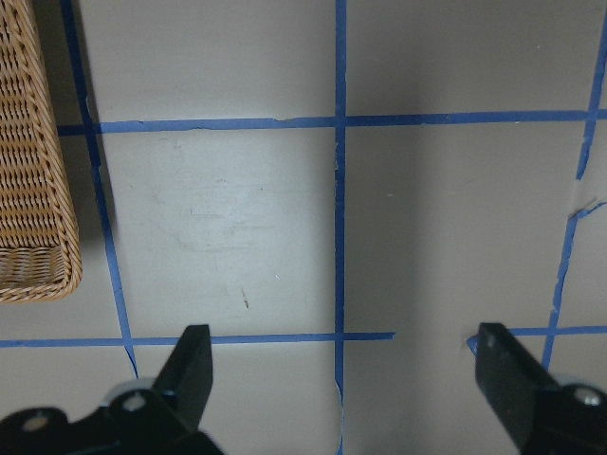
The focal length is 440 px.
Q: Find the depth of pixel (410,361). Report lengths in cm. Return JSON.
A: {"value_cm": 50.9}
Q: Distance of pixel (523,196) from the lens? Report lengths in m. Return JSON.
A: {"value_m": 0.444}
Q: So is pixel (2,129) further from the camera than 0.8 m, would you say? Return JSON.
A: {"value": false}
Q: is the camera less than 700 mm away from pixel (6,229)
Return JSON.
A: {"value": true}
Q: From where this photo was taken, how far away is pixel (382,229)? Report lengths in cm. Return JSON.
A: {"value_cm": 45.5}
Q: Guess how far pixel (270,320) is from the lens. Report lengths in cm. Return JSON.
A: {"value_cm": 49.0}
